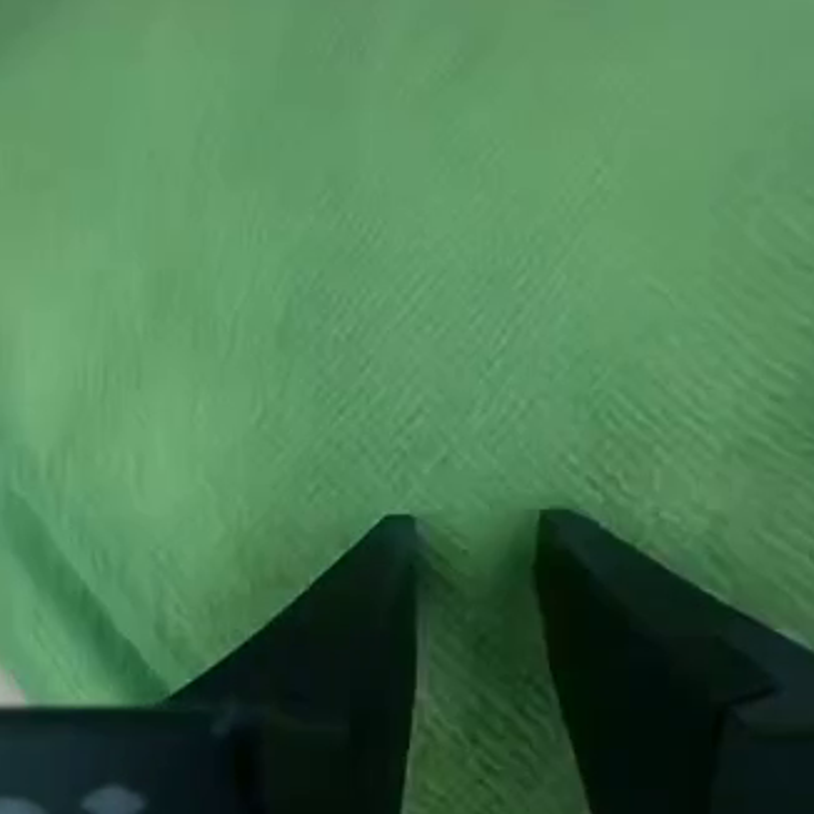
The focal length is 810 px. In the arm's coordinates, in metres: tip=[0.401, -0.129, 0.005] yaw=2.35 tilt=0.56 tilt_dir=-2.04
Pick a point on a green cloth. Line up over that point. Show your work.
Green cloth: at (470, 605)
Spot straight below the gripper: (471, 549)
Gap right in the image ≈ 0.001 m
Gap up in the image ≈ -0.008 m
Image right, in the arm's axes = (cos(yaw), sin(yaw)) = (cos(2.35), sin(2.35)) = (-0.703, 0.711)
Image up, in the arm's axes = (-sin(yaw), cos(yaw)) = (-0.711, -0.703)
Move = gap right × image right + gap up × image up = 0.001 × (-0.703, 0.711) + (-0.008) × (-0.711, -0.703) = (0.005, 0.006) m
Goal = tip + move = (0.401, -0.129) + (0.005, 0.006) = (0.406, -0.123) m
Length of the move = √(0.005² + 0.006²) = 0.008 m
Lined up before moving (within 0.02 m)? 0.008 < 0.02, so yes
